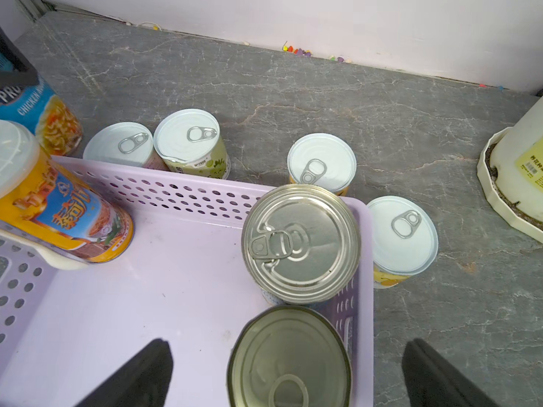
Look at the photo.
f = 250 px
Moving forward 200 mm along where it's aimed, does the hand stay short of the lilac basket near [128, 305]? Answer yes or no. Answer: no
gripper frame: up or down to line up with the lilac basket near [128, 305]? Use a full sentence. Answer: In the gripper frame, pointing straight at the lilac basket near [128, 305] requires the gripper to move down.
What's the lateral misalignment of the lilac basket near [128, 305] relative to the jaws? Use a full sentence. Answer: The horizontal offset in the image from the tool tip to the lilac basket near [128, 305] is 0.166 m to the left.
